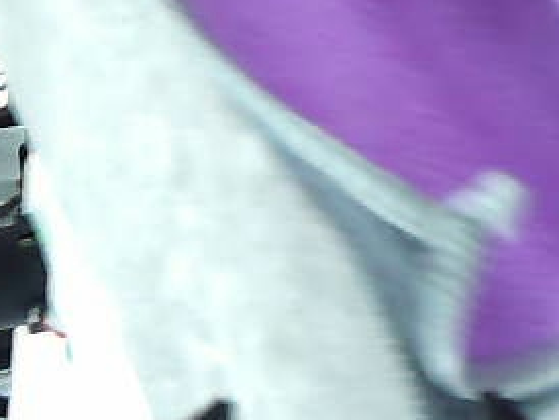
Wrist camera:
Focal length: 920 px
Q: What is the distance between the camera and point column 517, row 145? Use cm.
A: about 15.7 centimetres
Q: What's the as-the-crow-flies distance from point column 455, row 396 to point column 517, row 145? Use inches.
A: about 2.5 inches
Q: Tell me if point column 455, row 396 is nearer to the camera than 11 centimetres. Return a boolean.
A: false
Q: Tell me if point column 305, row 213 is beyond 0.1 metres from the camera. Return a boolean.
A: true
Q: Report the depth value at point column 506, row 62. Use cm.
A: about 15.6 centimetres
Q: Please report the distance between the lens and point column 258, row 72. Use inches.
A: about 7.9 inches
